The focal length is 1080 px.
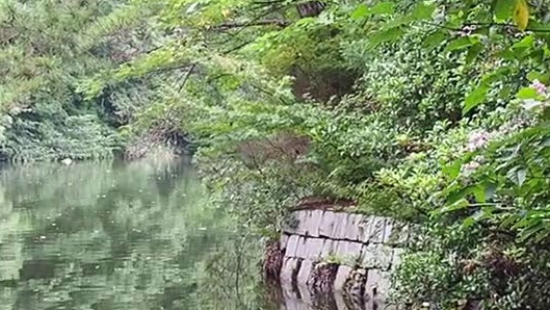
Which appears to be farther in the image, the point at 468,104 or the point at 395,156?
the point at 395,156

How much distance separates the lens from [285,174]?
35.2 ft

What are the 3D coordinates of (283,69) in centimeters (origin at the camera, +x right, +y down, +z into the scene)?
(9, -85, 1089)

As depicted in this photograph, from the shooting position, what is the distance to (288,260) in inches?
433

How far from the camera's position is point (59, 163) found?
31.9 meters

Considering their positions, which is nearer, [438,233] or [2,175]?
[438,233]

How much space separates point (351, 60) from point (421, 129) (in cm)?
156

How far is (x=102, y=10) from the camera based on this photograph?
13836 mm

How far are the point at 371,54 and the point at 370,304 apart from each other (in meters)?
2.07

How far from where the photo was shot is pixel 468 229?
644 cm

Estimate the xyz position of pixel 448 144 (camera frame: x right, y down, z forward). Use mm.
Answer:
(1077, -69, 6674)

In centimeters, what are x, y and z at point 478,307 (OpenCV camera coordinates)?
(134, 101, 705)

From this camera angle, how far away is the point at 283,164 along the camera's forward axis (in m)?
10.7

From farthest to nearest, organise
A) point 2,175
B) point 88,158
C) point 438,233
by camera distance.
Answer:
point 88,158 → point 2,175 → point 438,233

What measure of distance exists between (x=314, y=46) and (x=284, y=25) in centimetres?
62

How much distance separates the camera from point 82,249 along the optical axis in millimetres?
13632

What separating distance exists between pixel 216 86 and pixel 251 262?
7.10ft

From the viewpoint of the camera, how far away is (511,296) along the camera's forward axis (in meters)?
6.28

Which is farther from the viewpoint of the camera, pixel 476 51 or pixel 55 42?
pixel 55 42

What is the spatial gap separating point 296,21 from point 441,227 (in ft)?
12.9

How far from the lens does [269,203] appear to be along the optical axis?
37.4 ft

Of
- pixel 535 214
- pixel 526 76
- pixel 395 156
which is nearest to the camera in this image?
pixel 535 214

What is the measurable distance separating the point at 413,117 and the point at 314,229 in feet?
7.49
